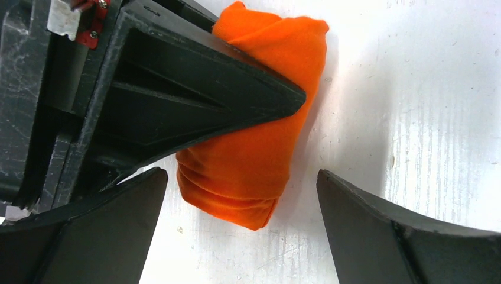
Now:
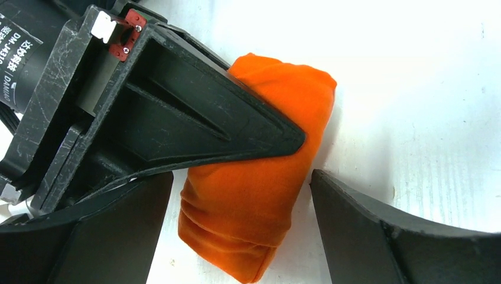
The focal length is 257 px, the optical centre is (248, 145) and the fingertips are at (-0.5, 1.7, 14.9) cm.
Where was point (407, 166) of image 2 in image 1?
[409, 135]
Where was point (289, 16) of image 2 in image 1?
out of view
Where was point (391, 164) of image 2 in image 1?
[392, 133]
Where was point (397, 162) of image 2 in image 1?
[399, 131]
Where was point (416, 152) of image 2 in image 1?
[419, 121]
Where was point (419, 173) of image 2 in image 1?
[419, 142]
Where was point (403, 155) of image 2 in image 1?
[405, 124]
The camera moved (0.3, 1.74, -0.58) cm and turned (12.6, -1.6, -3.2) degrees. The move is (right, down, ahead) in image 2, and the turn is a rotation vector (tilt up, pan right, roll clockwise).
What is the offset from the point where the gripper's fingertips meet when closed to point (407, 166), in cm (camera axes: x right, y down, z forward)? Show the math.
Same point in image 1: (409, 135)
Lens distortion: small
Corrected for the turn = (409, 135) rotated by (-12.6, 1.6, 3.2) degrees = (421, 202)
Parallax in y = 202 - 166 = 36 px
Pixels from centre = 202 - 145 = 57 px
Depth = (focal length * move down - pixels from centre * move ahead) / parallax = (257 * 1.74 - 57 * (-0.58)) / 36 = (447.18 - (-33.06)) / 36 = 480.24 / 36 = 13.3 cm
Right of the camera = (x - centre x) * depth / focal length = (407 - 248) * 13.3 / 257 = 8.2 cm
Down from the camera = (y - centre y) * depth / focal length = (166 - 145) * 13.3 / 257 = 1.1 cm
Offset = (right, down, depth) - fingertips = (8.2, 1.1, 13.3) - (-0.5, 1.7, 14.9) = (8.7, -0.6, -1.6) cm
Between the fingers? no
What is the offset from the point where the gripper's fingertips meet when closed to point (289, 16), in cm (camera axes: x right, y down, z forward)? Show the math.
Same point in image 1: out of view, so can't triangulate
Depth by eye ~ 17.5 cm
Right of the camera = (x - centre x) * depth / focal length = (289 - 248) * 17.5 / 257 = 2.8 cm
Down from the camera = (y - centre y) * depth / focal length = (16 - 145) * 17.5 / 257 = -8.8 cm
Offset = (right, down, depth) - fingertips = (2.8, -8.8, 17.5) - (-0.5, 1.7, 14.9) = (3.3, -10.5, 2.6) cm
Between the fingers? no
